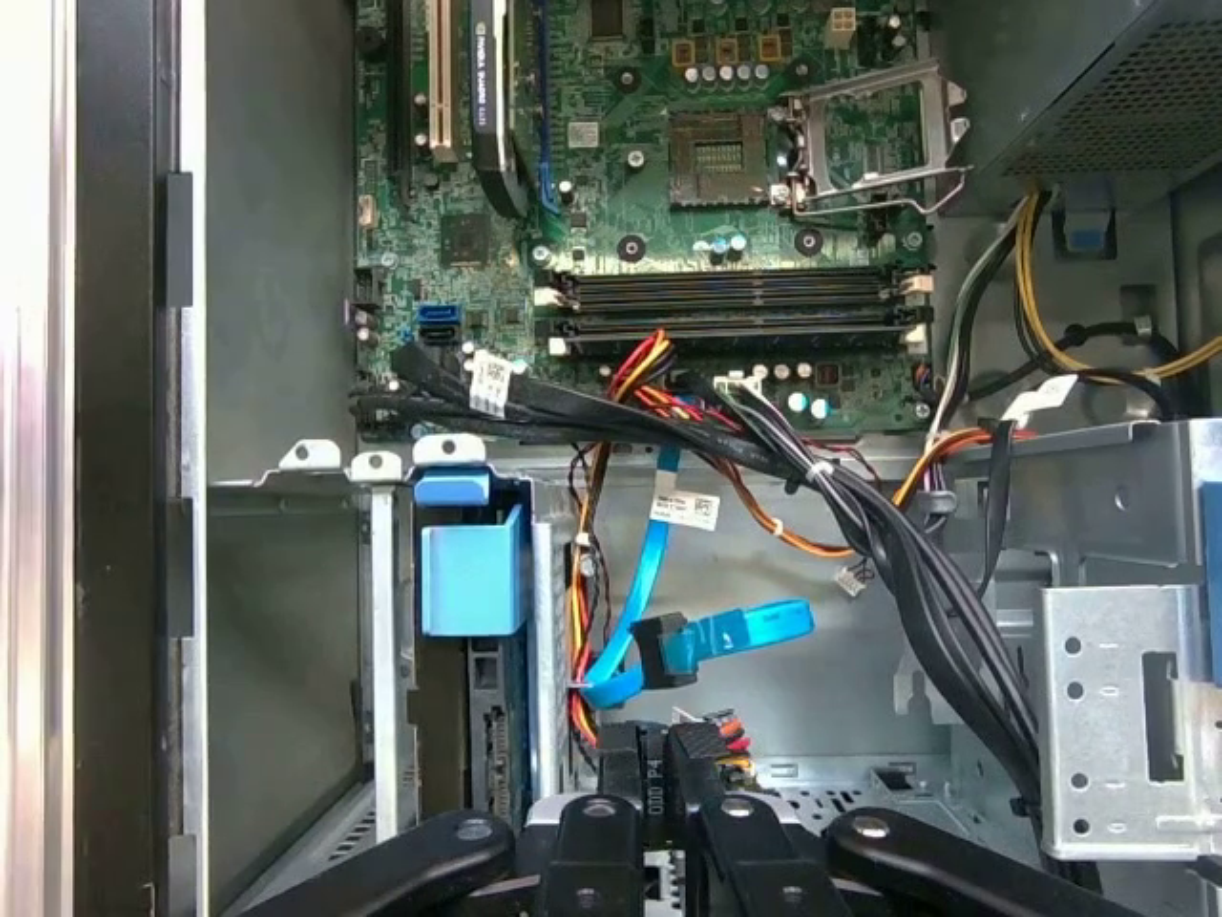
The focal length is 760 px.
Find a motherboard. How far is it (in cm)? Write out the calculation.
Pixel: (592, 172)
Opposite edges: (356, 208), (924, 219)
Apparent size = sqrt((924 - 356)^2 + (219 - 208)^2) = 568 px
True size ≈ 24.1 cm
Depth = focal length * true size / apparent size = 760 * 24.1 / 568 = 32.2 cm
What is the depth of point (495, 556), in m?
0.180
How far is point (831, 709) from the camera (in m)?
0.327
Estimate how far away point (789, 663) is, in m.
0.330
